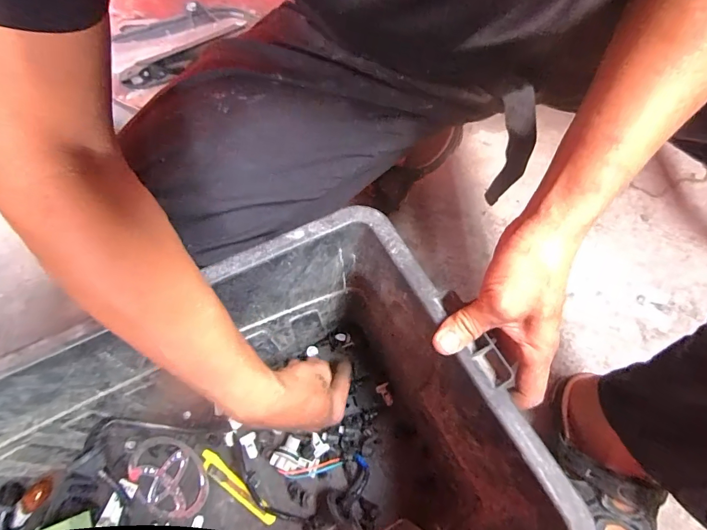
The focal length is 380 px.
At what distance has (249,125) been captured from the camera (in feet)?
1.10

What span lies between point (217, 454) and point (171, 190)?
32.4 centimetres

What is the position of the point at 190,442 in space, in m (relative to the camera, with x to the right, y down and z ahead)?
(-0.198, 0.216, 0.453)

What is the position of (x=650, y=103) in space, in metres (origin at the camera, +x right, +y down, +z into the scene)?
(0.185, -0.101, 0.238)

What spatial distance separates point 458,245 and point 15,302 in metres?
0.69

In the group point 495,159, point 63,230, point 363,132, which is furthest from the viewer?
point 495,159

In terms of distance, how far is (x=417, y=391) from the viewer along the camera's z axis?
1.305 ft

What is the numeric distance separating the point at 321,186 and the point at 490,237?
1.202 ft

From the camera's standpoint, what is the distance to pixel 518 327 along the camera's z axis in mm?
285

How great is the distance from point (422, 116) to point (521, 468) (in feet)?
1.04

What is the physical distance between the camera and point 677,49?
224 mm

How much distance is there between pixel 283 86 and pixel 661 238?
2.077 feet

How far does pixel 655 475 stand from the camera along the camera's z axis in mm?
355

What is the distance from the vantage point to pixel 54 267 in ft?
0.76

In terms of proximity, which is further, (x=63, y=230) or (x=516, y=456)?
(x=516, y=456)

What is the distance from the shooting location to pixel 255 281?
35.3 cm

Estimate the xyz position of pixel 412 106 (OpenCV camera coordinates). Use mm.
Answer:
(57, -154, 368)

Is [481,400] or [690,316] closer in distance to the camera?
[481,400]

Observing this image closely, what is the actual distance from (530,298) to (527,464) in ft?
0.38

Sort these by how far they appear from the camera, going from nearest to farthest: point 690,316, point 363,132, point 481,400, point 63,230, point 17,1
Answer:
point 17,1
point 63,230
point 481,400
point 363,132
point 690,316

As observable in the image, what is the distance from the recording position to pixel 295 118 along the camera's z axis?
0.35 meters

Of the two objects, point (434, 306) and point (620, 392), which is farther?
point (620, 392)

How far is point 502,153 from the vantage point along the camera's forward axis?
0.70 meters
